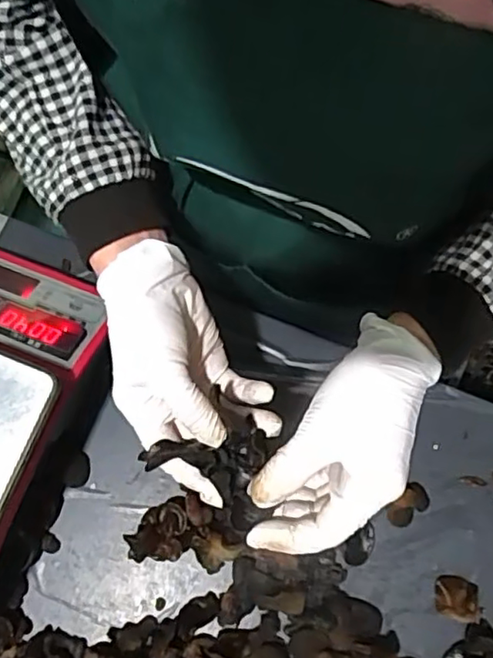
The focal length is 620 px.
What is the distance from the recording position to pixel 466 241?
0.373 m

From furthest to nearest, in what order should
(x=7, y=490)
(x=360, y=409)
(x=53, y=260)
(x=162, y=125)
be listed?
(x=53, y=260), (x=7, y=490), (x=360, y=409), (x=162, y=125)

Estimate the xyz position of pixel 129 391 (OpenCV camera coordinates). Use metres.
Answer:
(-0.071, 0.038, 0.375)

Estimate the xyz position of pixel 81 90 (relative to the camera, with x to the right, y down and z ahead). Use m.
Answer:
(-0.098, -0.141, 0.376)

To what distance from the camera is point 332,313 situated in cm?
49.0

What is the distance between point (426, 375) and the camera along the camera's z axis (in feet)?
1.150

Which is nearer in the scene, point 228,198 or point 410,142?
point 410,142

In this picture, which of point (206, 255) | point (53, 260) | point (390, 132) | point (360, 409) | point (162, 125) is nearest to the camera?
point (390, 132)

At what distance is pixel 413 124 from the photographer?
10.31 inches

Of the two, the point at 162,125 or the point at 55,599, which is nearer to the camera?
the point at 162,125

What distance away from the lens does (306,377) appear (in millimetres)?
519

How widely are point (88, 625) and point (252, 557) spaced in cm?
14.6

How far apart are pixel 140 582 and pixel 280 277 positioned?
0.268 meters

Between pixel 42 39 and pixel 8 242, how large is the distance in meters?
0.238

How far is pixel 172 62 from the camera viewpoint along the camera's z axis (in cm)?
27.1

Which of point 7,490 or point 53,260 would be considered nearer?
point 7,490

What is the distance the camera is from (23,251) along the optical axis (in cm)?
56.7

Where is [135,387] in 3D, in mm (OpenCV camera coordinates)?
(-67, 35, 370)

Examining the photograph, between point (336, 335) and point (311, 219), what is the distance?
0.646 ft

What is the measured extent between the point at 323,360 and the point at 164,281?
20.1 centimetres

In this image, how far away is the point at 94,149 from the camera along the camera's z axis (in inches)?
14.76

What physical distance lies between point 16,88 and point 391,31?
0.247 m

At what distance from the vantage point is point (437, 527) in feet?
1.605
